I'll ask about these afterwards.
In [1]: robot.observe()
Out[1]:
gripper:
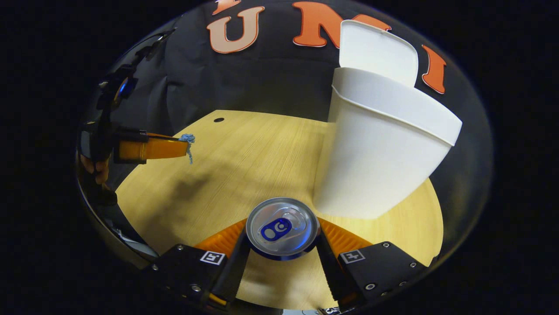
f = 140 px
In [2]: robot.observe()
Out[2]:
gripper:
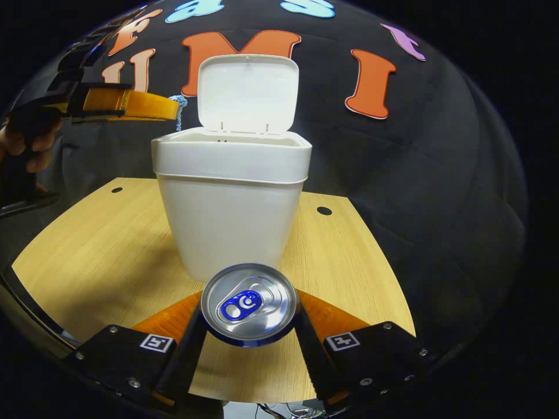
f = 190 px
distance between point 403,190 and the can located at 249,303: 75 cm
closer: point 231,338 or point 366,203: point 231,338
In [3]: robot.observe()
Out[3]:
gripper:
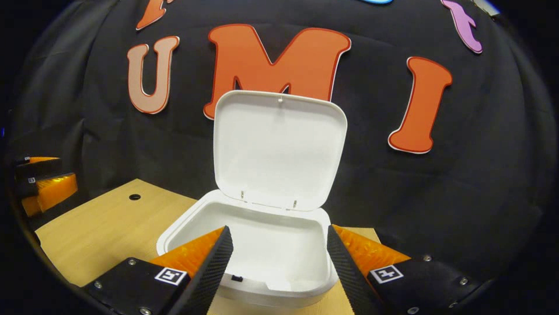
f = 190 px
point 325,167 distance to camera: 27 cm
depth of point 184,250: 10 cm
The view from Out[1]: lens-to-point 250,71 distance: 50 cm
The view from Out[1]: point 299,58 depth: 39 cm
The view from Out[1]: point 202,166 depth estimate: 31 cm
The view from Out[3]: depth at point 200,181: 62 cm
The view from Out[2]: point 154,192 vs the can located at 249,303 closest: the can located at 249,303
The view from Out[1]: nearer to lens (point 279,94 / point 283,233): point 283,233
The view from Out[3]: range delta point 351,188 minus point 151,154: -9 cm
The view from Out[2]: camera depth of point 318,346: 7 cm
